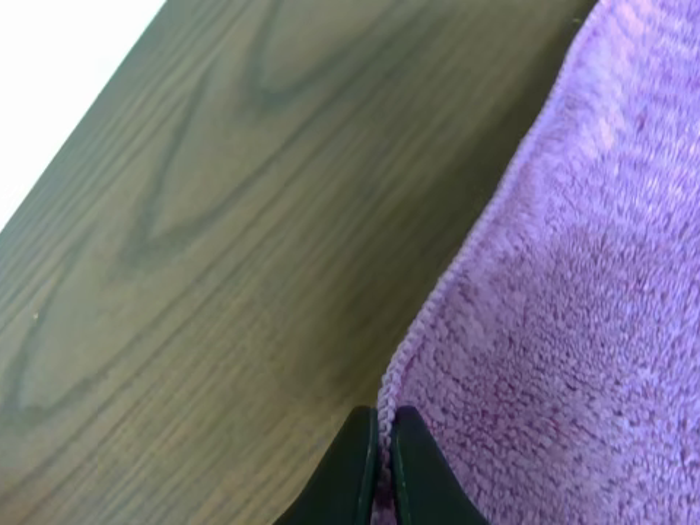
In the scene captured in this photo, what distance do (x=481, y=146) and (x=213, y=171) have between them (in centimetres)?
12.5

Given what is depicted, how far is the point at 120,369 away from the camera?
0.224 meters

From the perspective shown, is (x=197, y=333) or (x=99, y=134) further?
(x=99, y=134)

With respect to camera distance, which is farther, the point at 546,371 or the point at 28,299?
the point at 28,299

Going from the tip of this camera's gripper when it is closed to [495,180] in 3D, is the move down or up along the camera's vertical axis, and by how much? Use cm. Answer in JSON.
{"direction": "up", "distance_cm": 6.3}

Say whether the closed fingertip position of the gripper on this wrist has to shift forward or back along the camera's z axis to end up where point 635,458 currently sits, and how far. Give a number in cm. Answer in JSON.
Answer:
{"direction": "forward", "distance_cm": 2.4}

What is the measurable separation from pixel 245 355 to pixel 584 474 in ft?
0.420

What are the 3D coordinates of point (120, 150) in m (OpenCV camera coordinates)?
(-0.122, -0.060, 0.260)

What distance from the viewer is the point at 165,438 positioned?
20.3cm

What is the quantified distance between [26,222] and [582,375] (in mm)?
302

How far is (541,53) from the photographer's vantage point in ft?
0.536

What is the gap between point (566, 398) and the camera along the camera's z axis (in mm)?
128

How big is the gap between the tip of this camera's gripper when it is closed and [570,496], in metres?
0.067

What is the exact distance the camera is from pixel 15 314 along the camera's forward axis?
0.888ft

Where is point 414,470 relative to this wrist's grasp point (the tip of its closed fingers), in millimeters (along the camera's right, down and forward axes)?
(4, -5, -29)

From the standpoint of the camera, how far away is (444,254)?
0.539ft

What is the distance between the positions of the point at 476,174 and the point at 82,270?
0.674 ft

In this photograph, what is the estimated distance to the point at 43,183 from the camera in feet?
0.943

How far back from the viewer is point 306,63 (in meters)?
0.213

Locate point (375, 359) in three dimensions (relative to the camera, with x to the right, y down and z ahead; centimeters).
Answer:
(0.9, 3.4, 16.7)

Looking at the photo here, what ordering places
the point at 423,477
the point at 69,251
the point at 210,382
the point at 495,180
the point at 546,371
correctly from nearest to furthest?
the point at 423,477
the point at 546,371
the point at 495,180
the point at 210,382
the point at 69,251

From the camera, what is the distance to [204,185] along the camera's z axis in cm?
22.5

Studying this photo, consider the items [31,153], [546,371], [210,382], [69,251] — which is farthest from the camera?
[31,153]

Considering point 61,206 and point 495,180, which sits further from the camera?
point 61,206

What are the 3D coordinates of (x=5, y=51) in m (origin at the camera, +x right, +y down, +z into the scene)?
(-0.180, -0.110, 0.258)

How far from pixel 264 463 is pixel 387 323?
0.071 metres

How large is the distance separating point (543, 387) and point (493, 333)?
0.020 meters
